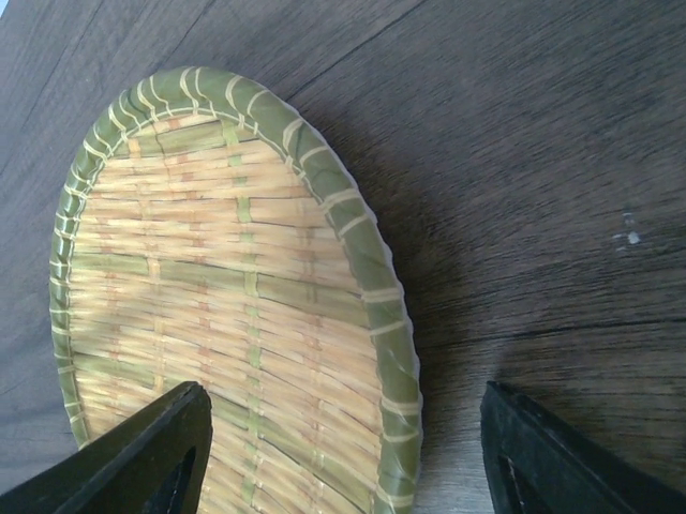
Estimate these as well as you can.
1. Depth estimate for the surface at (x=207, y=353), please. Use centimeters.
14.8 cm
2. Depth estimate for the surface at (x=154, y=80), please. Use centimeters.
12.7 cm
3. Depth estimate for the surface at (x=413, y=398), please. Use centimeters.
8.4 cm
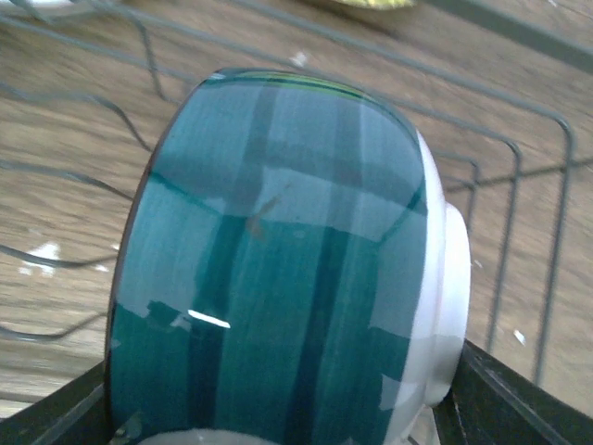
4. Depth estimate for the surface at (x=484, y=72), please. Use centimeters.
27.5 cm
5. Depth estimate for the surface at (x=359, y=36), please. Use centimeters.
25.2 cm
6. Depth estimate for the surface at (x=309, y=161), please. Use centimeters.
6.4 cm
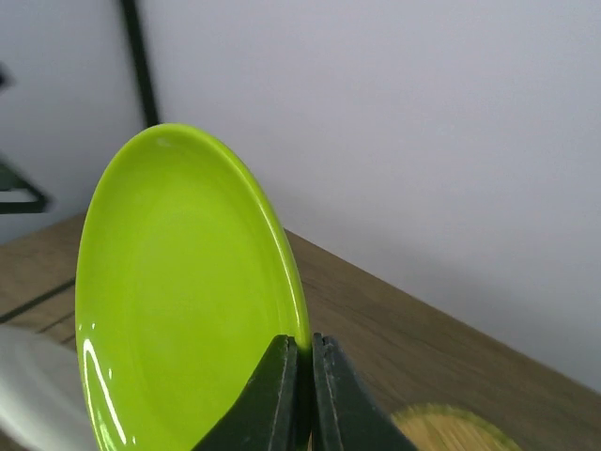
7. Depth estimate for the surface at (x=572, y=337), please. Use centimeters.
43.8 cm
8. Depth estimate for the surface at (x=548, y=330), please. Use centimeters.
45.3 cm
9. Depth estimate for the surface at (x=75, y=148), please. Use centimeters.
73.4 cm
